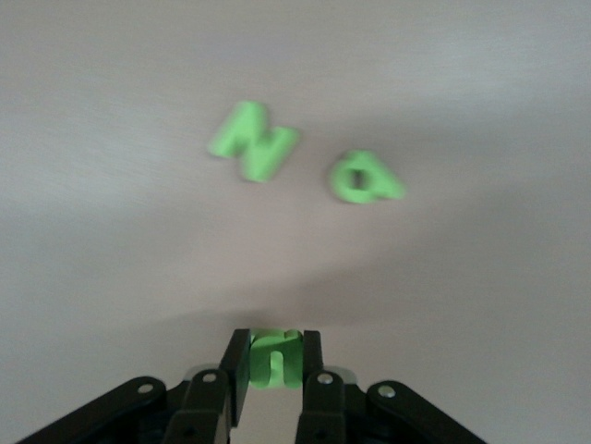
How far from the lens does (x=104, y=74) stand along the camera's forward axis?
0.555ft

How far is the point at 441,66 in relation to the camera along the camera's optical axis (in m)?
0.18

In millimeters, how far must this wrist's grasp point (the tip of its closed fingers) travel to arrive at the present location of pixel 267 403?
62

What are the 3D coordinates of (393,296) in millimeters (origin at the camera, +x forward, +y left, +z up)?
(199, -53, -39)

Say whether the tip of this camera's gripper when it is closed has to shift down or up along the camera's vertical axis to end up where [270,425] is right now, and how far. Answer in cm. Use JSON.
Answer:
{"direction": "down", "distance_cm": 5.6}

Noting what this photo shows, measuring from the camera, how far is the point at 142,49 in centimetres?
16.8

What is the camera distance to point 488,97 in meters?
0.18

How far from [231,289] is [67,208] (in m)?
0.09

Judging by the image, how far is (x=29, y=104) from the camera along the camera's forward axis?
6.70 inches

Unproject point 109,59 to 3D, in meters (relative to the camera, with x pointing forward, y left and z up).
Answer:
(0.168, 0.089, 0.079)

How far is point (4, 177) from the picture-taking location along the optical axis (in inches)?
6.95

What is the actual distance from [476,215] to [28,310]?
24.7 cm

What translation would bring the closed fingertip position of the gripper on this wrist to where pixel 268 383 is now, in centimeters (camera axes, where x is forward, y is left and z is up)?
(-1.2, 0.3, -0.5)

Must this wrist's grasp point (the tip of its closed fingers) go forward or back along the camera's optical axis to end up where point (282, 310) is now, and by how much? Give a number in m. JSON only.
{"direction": "forward", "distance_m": 0.034}

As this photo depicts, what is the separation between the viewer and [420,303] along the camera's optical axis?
201mm

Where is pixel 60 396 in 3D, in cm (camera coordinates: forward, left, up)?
(20.2, 13.5, -9.7)

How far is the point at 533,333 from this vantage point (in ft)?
0.68

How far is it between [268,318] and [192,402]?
9.9 centimetres

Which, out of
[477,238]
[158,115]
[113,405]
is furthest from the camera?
[477,238]

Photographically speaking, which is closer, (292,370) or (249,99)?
(292,370)

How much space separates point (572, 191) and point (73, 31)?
0.26 metres

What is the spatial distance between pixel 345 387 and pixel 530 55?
0.18 meters

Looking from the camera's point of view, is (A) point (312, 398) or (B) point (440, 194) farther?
(B) point (440, 194)

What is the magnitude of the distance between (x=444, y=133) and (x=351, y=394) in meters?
0.14

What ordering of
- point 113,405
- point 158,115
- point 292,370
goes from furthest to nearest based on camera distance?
point 158,115, point 292,370, point 113,405

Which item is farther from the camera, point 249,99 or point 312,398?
point 249,99

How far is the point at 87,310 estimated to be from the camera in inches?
7.58
